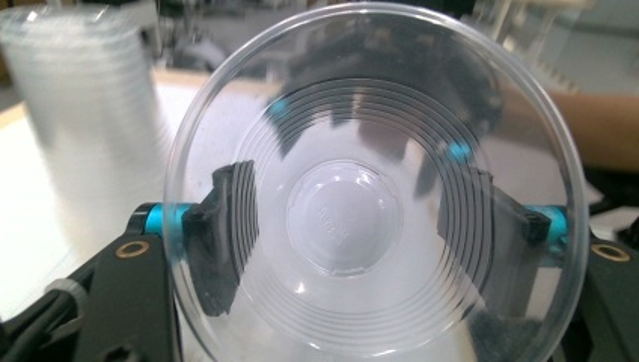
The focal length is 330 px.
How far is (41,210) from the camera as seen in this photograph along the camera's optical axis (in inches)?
11.54

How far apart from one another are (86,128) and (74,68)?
0.027m

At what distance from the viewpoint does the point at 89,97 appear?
145 millimetres

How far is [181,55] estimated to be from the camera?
8.025ft

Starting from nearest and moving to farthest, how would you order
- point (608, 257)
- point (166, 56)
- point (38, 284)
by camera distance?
point (608, 257), point (38, 284), point (166, 56)

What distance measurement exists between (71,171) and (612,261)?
202 millimetres

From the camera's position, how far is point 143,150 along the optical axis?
6.61 inches

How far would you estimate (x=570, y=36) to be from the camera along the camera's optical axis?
3499 millimetres

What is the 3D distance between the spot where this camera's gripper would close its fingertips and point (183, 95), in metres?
0.506

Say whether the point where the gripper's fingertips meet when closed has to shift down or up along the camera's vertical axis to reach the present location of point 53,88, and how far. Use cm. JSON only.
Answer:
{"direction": "up", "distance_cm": 4.7}

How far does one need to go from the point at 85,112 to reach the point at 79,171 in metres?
0.030

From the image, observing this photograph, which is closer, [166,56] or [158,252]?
[158,252]

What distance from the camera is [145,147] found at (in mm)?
168

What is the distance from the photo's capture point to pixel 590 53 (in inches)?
125.82

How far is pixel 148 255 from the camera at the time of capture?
69mm

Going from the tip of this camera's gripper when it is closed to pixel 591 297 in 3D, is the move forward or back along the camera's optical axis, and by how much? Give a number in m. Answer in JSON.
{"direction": "back", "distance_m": 0.056}

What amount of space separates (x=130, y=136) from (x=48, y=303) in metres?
0.118

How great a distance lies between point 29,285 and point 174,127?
26.2 cm

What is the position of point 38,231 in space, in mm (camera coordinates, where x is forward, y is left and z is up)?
(273, 237, -42)

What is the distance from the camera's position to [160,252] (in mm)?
70

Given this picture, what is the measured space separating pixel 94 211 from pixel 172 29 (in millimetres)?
3336

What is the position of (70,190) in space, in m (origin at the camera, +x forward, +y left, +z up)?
(0.161, 0.124, -0.005)

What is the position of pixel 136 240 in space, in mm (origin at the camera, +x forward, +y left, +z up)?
(73, 41, -13)

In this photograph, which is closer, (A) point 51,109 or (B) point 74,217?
(A) point 51,109

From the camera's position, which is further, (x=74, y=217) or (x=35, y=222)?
(x=35, y=222)

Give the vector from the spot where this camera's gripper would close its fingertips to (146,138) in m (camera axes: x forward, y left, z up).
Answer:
(0.055, 0.099, 0.030)

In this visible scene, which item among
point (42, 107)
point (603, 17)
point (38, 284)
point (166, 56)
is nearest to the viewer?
point (42, 107)
